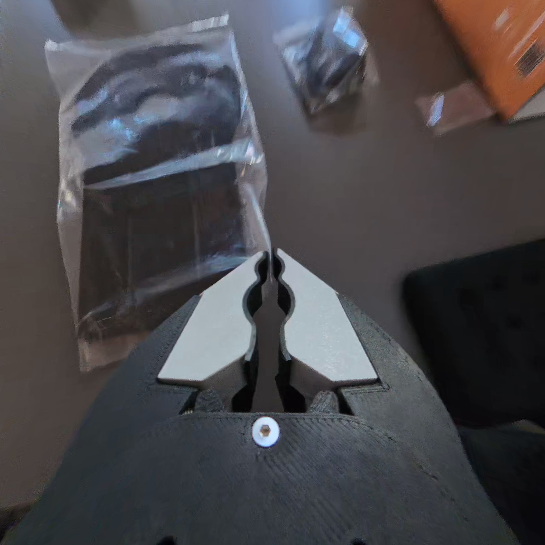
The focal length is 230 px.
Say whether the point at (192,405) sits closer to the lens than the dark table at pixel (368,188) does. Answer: Yes
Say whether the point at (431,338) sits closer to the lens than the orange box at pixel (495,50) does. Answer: Yes
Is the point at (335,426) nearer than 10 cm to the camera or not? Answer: Yes
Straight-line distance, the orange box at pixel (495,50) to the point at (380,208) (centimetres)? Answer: Around 15.9 cm
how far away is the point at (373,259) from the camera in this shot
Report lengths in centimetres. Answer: Around 17.4 cm
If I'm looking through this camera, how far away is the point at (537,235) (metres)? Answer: Around 0.172 m
